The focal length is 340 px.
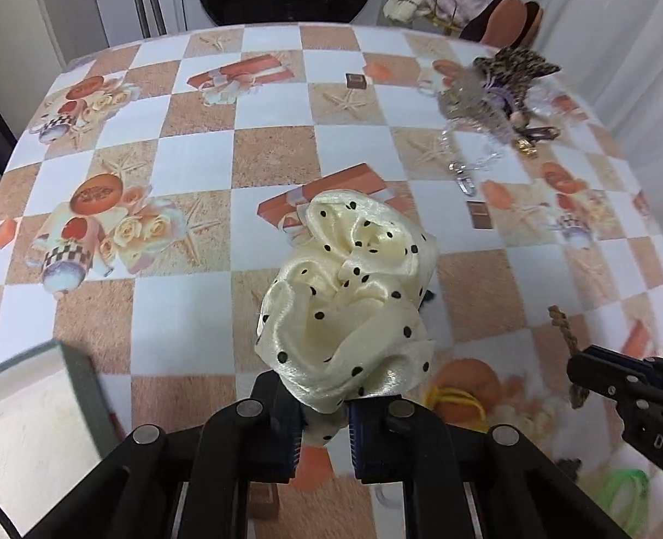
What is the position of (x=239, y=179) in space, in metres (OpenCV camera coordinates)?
(-0.068, -0.066, 0.235)

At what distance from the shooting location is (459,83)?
28.5cm

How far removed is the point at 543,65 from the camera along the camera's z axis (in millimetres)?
305

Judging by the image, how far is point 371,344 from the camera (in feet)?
0.254

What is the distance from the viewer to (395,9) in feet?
2.079

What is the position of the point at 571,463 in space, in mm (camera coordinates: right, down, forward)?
(169, 138, 163)

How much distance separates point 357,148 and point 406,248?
0.608ft

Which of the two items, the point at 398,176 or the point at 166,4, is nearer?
the point at 398,176

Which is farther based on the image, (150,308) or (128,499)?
(150,308)

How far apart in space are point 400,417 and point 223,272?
0.158m

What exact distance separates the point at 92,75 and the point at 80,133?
11.0cm

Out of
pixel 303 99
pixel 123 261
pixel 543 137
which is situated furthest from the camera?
pixel 543 137

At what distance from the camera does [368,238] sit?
0.100 m

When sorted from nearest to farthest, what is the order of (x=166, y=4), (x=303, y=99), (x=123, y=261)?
(x=123, y=261), (x=303, y=99), (x=166, y=4)

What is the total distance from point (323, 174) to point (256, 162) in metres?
0.052

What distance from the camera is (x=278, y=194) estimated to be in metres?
0.233

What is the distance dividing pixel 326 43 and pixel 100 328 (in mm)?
359

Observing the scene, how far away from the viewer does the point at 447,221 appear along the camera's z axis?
0.240 m

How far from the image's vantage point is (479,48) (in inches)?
14.65

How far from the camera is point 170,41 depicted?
30.4 centimetres

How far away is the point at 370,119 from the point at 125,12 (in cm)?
94.3

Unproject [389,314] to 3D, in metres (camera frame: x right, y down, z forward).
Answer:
(0.014, 0.011, 0.081)

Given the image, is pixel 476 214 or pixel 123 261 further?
pixel 476 214
